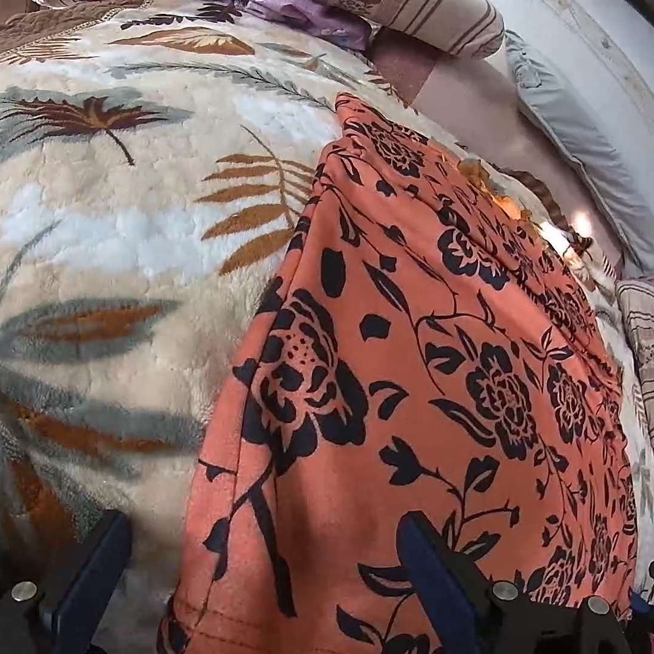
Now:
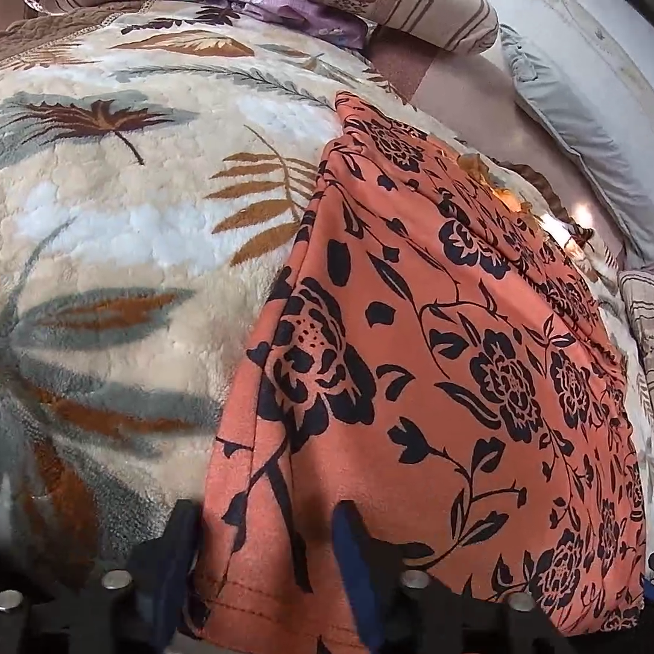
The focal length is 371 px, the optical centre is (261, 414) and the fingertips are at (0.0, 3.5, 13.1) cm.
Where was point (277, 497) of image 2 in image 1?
[260, 524]
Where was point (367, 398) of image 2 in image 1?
[359, 417]
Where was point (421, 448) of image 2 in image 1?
[413, 468]
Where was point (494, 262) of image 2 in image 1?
[493, 272]
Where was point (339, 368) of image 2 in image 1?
[330, 386]
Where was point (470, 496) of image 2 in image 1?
[462, 517]
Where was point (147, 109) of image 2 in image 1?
[141, 107]
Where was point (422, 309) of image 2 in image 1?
[419, 321]
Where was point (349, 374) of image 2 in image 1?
[340, 392]
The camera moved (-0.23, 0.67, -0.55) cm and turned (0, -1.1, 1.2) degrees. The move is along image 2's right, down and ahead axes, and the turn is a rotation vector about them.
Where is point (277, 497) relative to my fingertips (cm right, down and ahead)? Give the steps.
Same point in image 1: (260, 524)
Lens distortion: too large to triangulate
Estimated depth ≈ 10.6 cm
Right of the camera = (x - centre x) * depth / focal length = (277 - 261) * 10.6 / 371 = 0.5 cm
Down from the camera = (y - centre y) * depth / focal length = (497 - 414) * 10.6 / 371 = 2.4 cm
From the fingertips = (right, down, depth) - fingertips = (0.5, 2.4, 10.6) - (0.0, 3.5, 13.1) = (0.5, -1.1, -2.5) cm
Between the fingers? maybe
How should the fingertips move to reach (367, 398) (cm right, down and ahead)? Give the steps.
Same point in image 1: (359, 417)
Lens distortion: small
Without the rotation = (359, 417) rotated by (0, 1.1, -1.2) degrees = (367, 415)
Disparity in y = 415 - 398 = 17 px
Pixels from centre = 415 - 414 = 1 px
Depth = (focal length * move down - pixels from centre * move ahead) / disparity = (371 * 0.67 - 1 * (-0.55)) / 17 = (248.57 - (-0.55)) / 17 = 249.12 / 17 = 14.7 cm
Right of the camera ≈ 4.4 cm
Down from the camera ≈ -0.6 cm
From the fingertips = (right, down, depth) - fingertips = (4.4, -0.6, 14.7) - (0.0, 3.5, 13.1) = (4.4, -4.1, 1.6) cm
Between the fingers? no
